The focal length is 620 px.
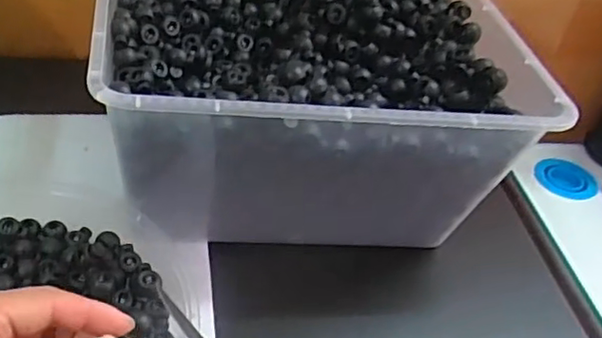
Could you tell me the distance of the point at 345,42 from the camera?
1.604 feet

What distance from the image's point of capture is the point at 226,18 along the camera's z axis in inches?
19.88

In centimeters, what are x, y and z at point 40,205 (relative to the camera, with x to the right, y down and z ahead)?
(-19.5, 2.7, 44.3)

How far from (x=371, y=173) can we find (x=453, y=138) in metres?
0.054

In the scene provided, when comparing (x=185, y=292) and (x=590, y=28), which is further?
(x=590, y=28)

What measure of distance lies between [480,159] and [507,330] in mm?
133

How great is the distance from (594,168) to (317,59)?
1.444 ft

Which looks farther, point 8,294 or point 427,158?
point 427,158

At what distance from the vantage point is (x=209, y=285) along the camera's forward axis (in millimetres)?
424

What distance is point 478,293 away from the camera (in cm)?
49.3

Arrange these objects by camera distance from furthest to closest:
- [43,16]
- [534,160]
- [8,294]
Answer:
1. [534,160]
2. [43,16]
3. [8,294]

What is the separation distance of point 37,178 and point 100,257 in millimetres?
119

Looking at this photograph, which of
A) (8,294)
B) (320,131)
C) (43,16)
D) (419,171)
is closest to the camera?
(8,294)

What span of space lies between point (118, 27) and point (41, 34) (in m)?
0.221

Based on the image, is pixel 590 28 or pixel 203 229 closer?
pixel 203 229

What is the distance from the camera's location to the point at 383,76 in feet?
1.634

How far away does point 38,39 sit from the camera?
59.9 centimetres

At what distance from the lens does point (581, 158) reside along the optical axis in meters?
0.789

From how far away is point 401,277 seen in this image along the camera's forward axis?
503 millimetres

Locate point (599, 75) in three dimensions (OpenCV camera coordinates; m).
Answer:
(0.338, -0.106, 0.784)

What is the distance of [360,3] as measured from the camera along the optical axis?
0.500 m

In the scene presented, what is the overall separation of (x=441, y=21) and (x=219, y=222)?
9.36 inches

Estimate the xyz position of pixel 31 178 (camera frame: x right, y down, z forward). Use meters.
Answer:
(-0.212, 0.008, 0.466)
